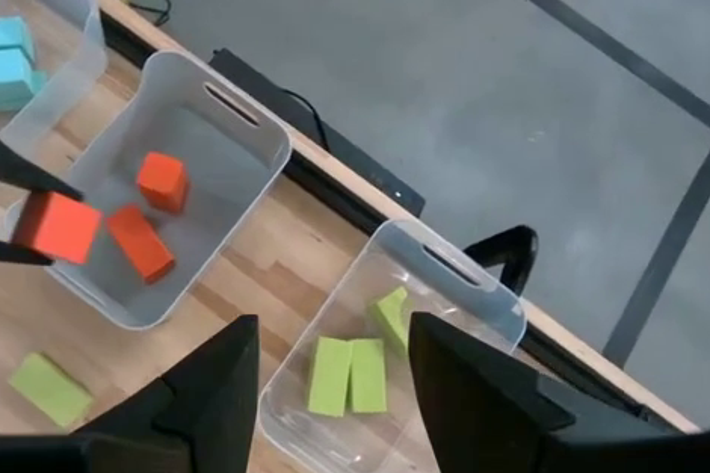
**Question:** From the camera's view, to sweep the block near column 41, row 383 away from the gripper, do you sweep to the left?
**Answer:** yes

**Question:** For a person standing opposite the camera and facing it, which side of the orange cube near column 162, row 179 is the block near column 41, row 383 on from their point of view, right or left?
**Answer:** right

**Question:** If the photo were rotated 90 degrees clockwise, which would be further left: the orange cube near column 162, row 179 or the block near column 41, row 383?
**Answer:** the block

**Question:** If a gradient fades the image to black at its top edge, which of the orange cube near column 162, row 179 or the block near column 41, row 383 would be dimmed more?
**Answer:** the orange cube

